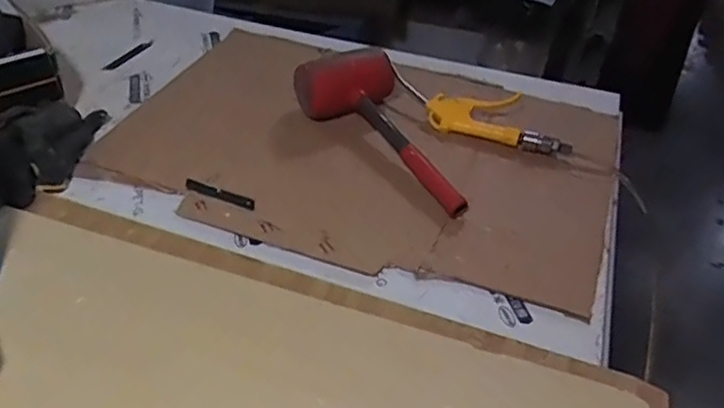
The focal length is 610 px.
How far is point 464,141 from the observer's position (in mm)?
826

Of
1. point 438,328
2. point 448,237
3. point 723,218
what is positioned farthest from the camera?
point 723,218

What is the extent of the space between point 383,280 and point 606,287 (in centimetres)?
24.1

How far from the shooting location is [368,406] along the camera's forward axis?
0.507m

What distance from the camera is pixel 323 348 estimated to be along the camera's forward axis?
54.5cm

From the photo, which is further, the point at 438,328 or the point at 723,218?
the point at 723,218

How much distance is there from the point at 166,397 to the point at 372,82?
1.843ft

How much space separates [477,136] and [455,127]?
3.4 cm

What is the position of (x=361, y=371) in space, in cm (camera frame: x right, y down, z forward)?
(0.0, 14.6, 52.8)

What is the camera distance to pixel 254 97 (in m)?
0.909

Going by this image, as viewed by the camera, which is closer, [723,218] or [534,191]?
[534,191]

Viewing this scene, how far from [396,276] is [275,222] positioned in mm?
155

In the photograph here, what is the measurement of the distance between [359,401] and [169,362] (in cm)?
17.2

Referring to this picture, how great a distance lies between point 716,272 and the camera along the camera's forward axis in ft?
5.673

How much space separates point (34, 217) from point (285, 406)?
1.261ft

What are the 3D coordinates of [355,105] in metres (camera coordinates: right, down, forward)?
(-0.009, -0.137, 0.844)

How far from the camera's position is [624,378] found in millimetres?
552

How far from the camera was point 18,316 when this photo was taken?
58.3 centimetres

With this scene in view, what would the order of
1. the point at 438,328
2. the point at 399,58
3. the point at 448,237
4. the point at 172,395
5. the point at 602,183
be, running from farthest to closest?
the point at 399,58 > the point at 602,183 > the point at 448,237 > the point at 438,328 > the point at 172,395

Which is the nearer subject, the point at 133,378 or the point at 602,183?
the point at 133,378

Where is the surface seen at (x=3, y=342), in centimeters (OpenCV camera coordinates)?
(-33.0, 12.7, 56.0)

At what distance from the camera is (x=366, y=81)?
0.921 m

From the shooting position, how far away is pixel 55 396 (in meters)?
0.517
